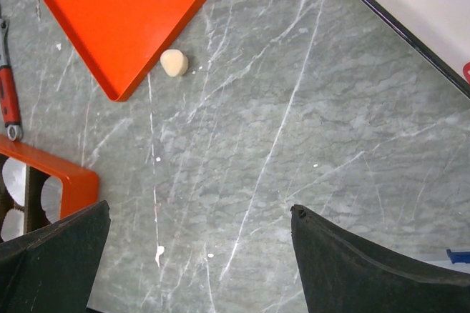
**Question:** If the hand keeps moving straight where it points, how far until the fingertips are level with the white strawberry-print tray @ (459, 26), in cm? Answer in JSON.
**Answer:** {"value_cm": 16.8}

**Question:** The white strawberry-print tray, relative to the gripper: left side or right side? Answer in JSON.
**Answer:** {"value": "right"}

